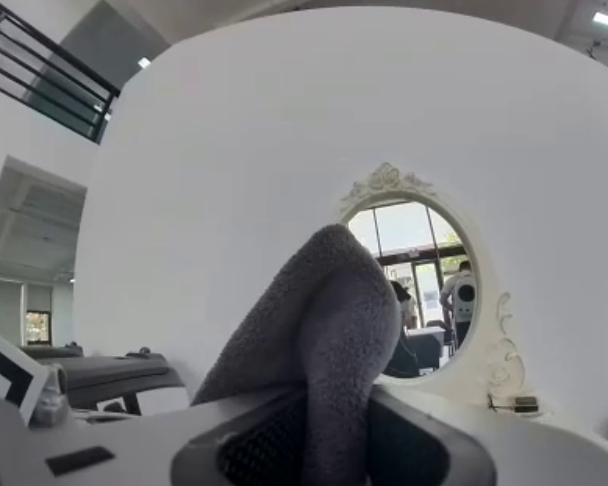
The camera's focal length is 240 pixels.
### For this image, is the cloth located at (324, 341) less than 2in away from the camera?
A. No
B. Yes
A.

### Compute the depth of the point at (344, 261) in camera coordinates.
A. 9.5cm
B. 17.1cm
A.

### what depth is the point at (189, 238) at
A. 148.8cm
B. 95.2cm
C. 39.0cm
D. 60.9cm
B.

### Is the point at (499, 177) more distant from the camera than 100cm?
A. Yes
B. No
B.

